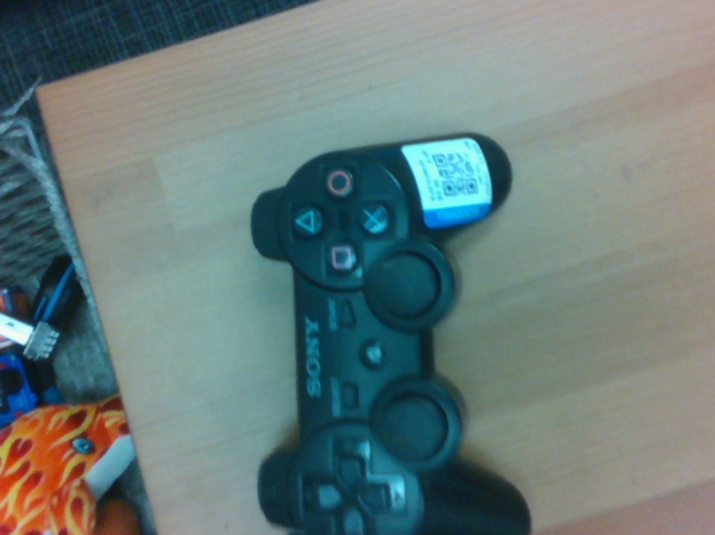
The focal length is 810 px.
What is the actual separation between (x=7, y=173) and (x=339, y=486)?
0.347 meters

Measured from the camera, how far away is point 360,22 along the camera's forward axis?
1.008ft

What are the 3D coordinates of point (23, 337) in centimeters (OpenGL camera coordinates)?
(-29.1, -6.1, -71.0)

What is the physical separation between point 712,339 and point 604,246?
0.051 meters

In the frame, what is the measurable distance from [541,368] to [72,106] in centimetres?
20.2

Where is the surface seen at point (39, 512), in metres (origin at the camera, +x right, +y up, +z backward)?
(-0.253, -0.195, -0.651)

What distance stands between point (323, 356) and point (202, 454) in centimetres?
7.0

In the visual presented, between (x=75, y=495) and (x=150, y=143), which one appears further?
(x=75, y=495)

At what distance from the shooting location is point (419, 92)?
306mm

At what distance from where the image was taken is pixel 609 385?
0.998 feet

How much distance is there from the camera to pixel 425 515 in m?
0.258

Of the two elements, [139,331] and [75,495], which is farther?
[75,495]

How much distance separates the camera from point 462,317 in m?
0.306

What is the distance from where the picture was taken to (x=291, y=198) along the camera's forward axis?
0.884ft

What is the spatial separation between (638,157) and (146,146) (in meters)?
0.185

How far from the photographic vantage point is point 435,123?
0.306 metres

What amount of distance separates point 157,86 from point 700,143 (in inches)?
8.11

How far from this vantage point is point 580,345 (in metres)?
0.305

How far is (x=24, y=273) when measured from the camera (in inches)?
29.36

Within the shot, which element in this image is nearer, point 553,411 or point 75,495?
point 553,411

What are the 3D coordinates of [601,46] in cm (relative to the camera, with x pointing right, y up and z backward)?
(9.2, 8.3, -30.8)
